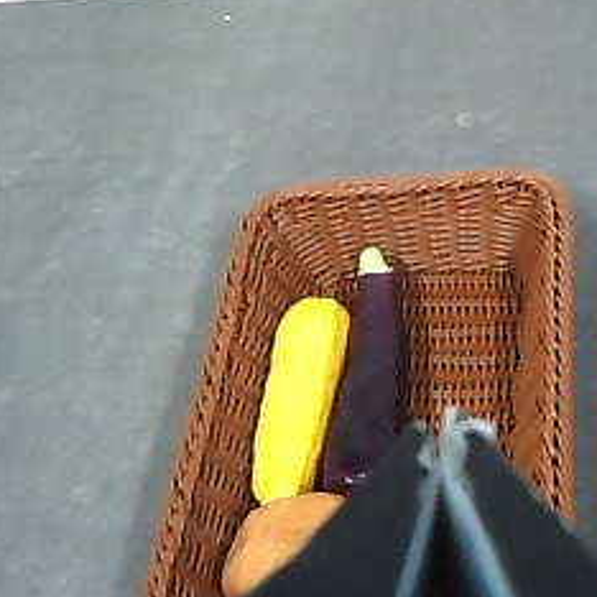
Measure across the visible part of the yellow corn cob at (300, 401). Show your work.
Real size ≈ 3.6 cm
Edges: (263, 393), (330, 408)
Size in pixels = √((330 - 263)² + (408 - 393)²) = 69 px
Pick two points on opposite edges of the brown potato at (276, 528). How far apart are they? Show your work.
Real size ≈ 5.7 cm
Edges: (222, 583), (312, 493)
Size in pixels = √((312 - 222)² + (583 - 493)²) = 127 px
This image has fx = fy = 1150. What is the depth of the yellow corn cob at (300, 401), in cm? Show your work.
Depth = focal length × real size / size in pixels = 1150 × 3.6 / 69 = 60.0 cm
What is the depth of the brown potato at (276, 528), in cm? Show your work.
Depth = focal length × real size / size in pixels = 1150 × 5.7 / 127 = 51.6 cm
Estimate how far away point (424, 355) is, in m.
0.650
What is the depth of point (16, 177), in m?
0.810
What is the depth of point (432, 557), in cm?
11.1
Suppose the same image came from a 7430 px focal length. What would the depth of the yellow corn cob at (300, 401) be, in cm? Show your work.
Depth = focal length × real size / size in pixels = 7430 × 3.6 / 69 = 387.7 cm
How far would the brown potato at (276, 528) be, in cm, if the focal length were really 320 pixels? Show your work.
Depth = focal length × real size / size in pixels = 320 × 5.7 / 127 = 14.4 cm
